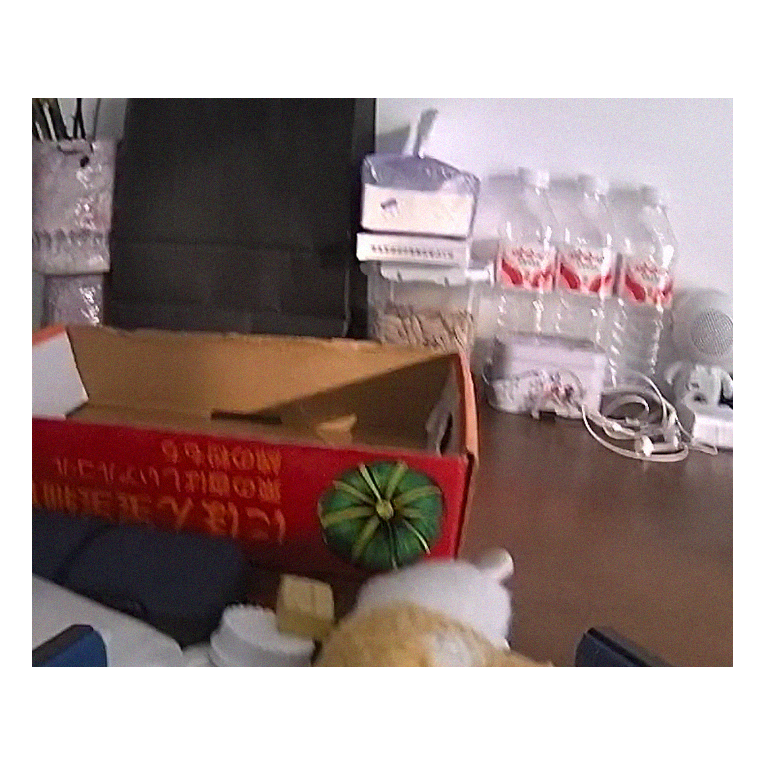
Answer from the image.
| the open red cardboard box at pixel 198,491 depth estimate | 33.8 cm |
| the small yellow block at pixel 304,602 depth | 27.1 cm |
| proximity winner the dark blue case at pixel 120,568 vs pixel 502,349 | The dark blue case at pixel 120,568 |
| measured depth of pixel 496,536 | 40.7 cm |
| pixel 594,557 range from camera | 38.9 cm |
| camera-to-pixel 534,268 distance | 70.8 cm |
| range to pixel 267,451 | 32.9 cm |
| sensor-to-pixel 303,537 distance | 34.0 cm |
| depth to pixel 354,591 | 33.6 cm |
